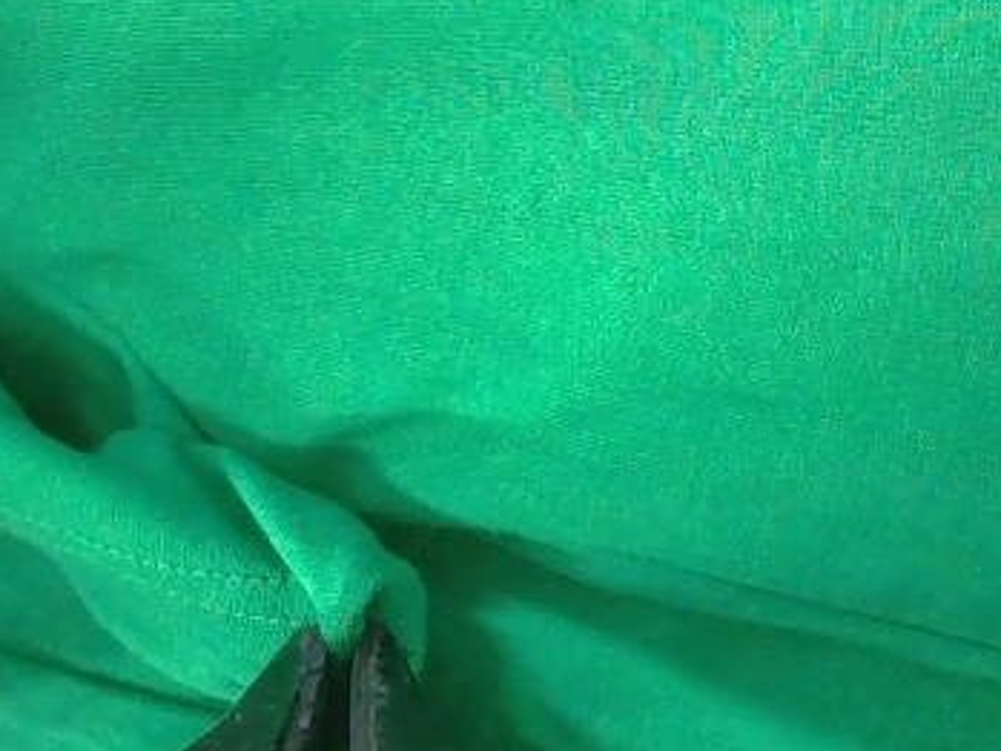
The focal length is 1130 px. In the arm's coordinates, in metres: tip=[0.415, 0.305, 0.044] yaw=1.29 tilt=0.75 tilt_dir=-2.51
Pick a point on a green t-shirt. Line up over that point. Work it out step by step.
Green t-shirt: pixel (735, 265)
Spot straight below the gripper: (431, 595)
Gap right in the picture ≈ 0.038 m
Gap up in the picture ≈ 0.053 m
Picture right, in the arm's axes = (cos(yaw), sin(yaw)) = (cos(1.29), sin(1.29)) = (0.277, 0.961)
Picture up, in the arm's axes = (-sin(yaw), cos(yaw)) = (-0.961, 0.277)
Move = gap right × picture right + gap up × picture up = 0.038 × (0.277, 0.961) + 0.053 × (-0.961, 0.277) = (-0.040, 0.051) m
New position = tip + move = (0.415, 0.305) + (-0.040, 0.051) = (0.375, 0.356) m
Distance to move = √((-0.040)² + 0.051²) = 0.065 m
Lined up already (within 0.02 m)? 0.065 ≥ 0.02, so no
